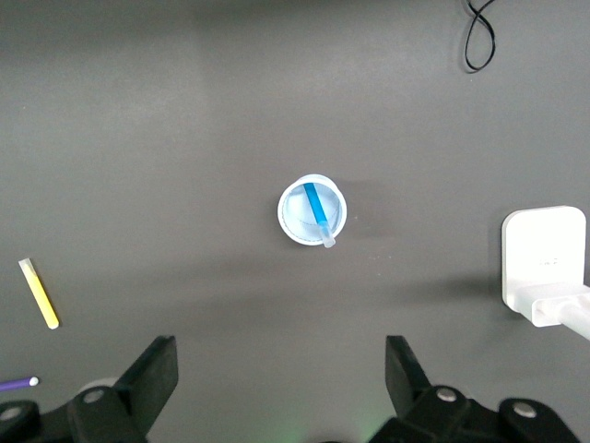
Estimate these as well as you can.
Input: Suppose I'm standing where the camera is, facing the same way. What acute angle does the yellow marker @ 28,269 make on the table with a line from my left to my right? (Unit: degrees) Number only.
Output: 72
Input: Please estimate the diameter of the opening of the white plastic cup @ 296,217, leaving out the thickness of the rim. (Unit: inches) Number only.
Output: 3.3
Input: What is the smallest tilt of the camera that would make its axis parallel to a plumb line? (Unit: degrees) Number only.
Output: 14
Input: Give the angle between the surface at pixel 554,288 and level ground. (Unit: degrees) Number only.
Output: 89
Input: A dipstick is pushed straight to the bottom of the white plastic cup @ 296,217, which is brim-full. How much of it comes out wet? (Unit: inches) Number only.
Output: 3.5
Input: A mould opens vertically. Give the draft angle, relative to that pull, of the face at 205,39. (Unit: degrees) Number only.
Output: 90
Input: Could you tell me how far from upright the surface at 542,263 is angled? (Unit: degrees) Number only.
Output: 88
